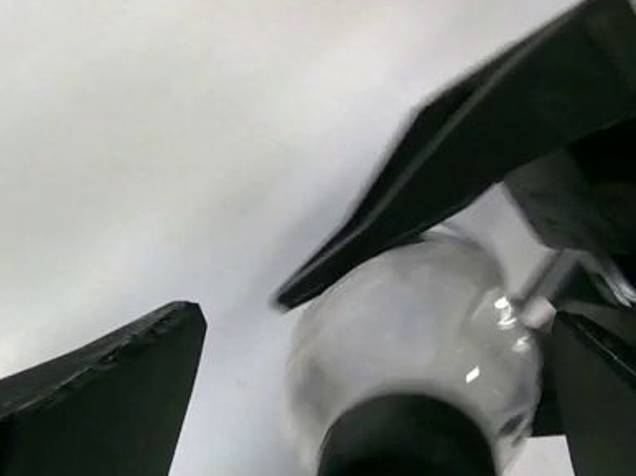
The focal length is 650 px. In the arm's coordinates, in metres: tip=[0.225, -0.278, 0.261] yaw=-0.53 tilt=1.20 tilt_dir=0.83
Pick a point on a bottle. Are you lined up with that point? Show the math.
Bottle: pixel (416, 363)
Going straight down, the gripper lands at: (372, 322)
Gap right in the image ≈ -0.001 m
Gap up in the image ≈ -0.011 m
Image right, in the arm's axes = (cos(yaw), sin(yaw)) = (cos(-0.53), sin(-0.53)) = (0.863, -0.506)
Image up, in the arm's axes = (-sin(yaw), cos(yaw)) = (0.506, 0.863)
Move = gap right × image right + gap up × image up = -0.001 × (0.863, -0.506) + (-0.011) × (0.506, 0.863) = (-0.006, -0.009) m
Target = tip + move = (0.225, -0.278) + (-0.006, -0.009) = (0.219, -0.287) m
Distance to move = √((-0.006)² + (-0.009)²) = 0.011 m
Lined up (within 0.02 m)? 0.011 < 0.02, so yes
